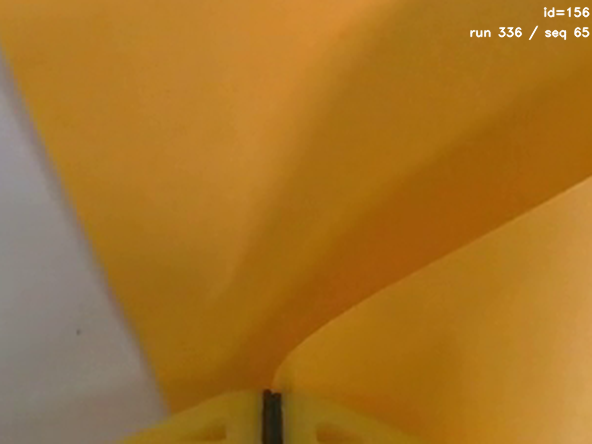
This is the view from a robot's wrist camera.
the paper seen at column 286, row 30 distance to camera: 0.100 m
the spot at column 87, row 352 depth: 0.098 m
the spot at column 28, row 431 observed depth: 0.097 m
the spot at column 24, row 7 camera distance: 0.092 m
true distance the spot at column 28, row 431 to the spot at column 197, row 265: 0.029 m
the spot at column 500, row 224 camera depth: 0.107 m
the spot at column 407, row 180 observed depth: 0.105 m
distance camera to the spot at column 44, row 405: 0.097 m
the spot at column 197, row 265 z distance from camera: 0.100 m
